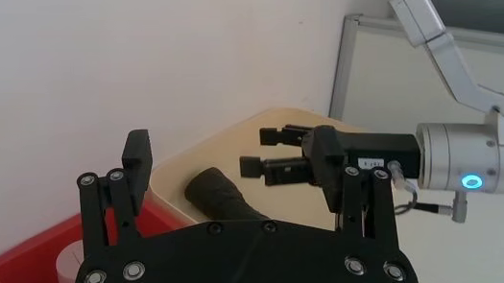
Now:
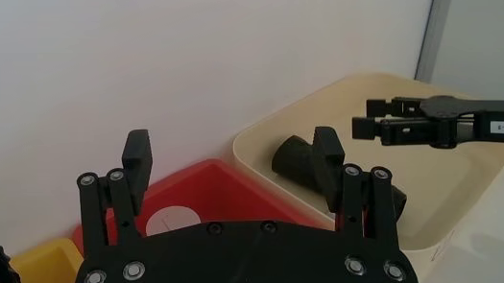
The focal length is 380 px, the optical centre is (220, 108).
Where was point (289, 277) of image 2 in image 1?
on the gripper
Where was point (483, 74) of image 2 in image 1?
[383, 109]
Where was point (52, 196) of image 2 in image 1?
out of view
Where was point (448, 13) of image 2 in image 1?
[353, 56]
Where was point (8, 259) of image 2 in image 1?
out of view
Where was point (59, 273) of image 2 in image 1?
out of view
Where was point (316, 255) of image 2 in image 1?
on the gripper
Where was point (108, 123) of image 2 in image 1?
[21, 162]
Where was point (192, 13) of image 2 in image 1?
[107, 59]
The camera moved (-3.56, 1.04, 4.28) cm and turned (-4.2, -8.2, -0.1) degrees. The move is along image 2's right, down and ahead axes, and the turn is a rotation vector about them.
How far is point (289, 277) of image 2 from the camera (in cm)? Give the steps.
Match in image 1: it moves with the camera, so can't triangulate
Estimated depth ≈ 10.2 cm
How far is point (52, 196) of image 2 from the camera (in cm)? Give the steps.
Match in image 1: out of view, so can't triangulate
Estimated depth ≈ 33.4 cm
